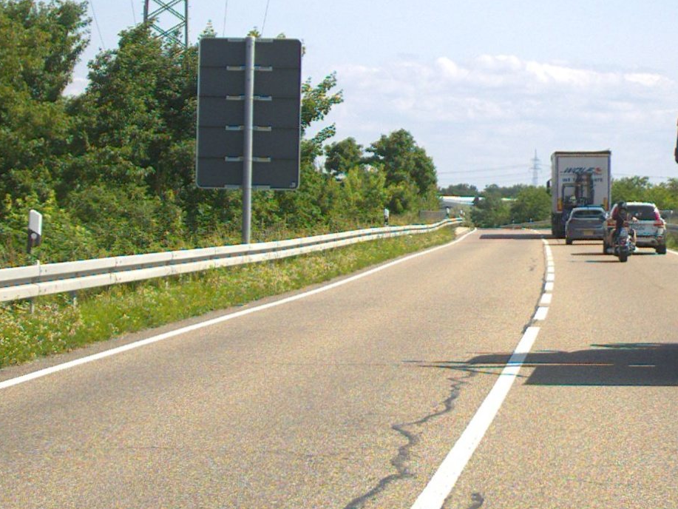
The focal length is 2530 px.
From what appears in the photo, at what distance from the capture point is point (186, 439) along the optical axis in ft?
51.1

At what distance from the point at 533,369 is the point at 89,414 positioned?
6075 mm

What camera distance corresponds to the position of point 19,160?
60.8 meters

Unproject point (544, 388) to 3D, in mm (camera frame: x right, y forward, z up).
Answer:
(1638, 20198, -1061)

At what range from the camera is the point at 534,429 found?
54.8 ft

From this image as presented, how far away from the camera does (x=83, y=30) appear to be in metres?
61.7

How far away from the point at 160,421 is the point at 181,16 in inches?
1898

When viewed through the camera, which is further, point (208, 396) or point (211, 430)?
point (208, 396)

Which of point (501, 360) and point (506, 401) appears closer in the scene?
point (506, 401)

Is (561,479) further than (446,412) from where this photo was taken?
No

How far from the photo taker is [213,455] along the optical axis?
14.8 meters

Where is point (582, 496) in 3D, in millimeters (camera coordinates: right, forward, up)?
(1248, 12972, -1228)

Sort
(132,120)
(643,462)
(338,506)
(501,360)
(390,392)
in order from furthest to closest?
(132,120), (501,360), (390,392), (643,462), (338,506)

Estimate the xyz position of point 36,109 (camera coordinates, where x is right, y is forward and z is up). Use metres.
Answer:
(-6.43, 54.07, 3.05)

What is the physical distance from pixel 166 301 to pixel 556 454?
14080 millimetres

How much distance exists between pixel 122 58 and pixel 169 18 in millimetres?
1938

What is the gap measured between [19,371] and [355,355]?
4044mm

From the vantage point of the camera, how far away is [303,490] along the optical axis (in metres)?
13.2

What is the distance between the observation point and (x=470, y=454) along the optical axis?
49.1ft

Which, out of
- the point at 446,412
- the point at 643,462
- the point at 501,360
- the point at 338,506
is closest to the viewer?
the point at 338,506

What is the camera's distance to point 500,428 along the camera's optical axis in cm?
1663

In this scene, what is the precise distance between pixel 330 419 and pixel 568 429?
164cm

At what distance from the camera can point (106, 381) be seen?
66.7 feet
